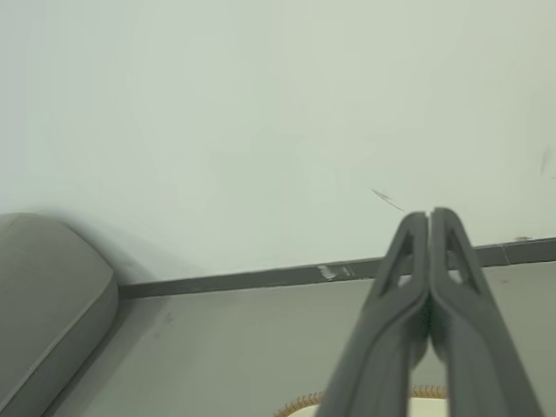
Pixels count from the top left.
- Pixel (381, 116) or pixel (288, 356): which one is farther away from the camera?
- pixel (288, 356)
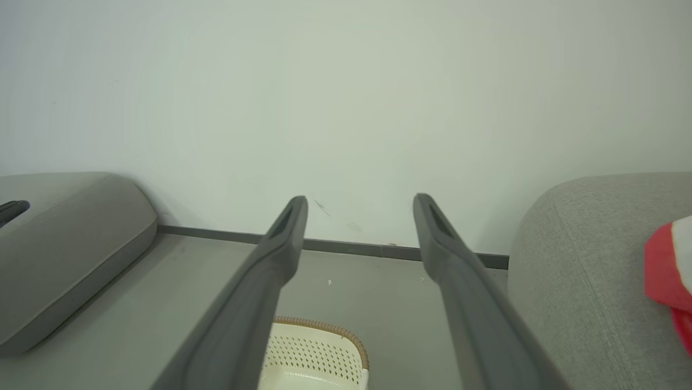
- Pixel (563, 266) or pixel (246, 72): which one is farther away from the camera?
- pixel (246, 72)
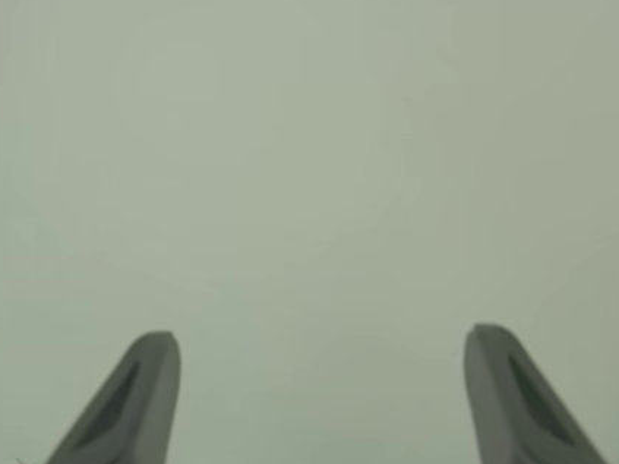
- Pixel (259, 409) or pixel (581, 334): which one is farther away from the camera?
- pixel (259, 409)
